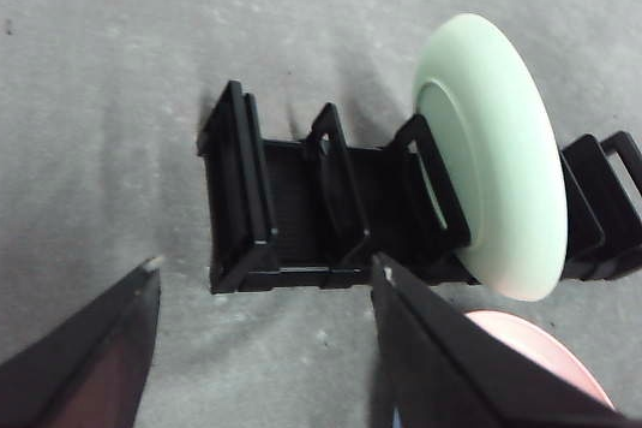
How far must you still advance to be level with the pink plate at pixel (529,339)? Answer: 228 millimetres
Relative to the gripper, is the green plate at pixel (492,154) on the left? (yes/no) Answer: no
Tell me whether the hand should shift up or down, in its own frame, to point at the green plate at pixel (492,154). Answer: down
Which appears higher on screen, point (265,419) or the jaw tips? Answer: the jaw tips
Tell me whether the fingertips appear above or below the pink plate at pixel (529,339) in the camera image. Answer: above
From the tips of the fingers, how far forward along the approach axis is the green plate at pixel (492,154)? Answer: 180 millimetres
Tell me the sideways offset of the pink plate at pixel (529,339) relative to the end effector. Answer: right: 195 millimetres
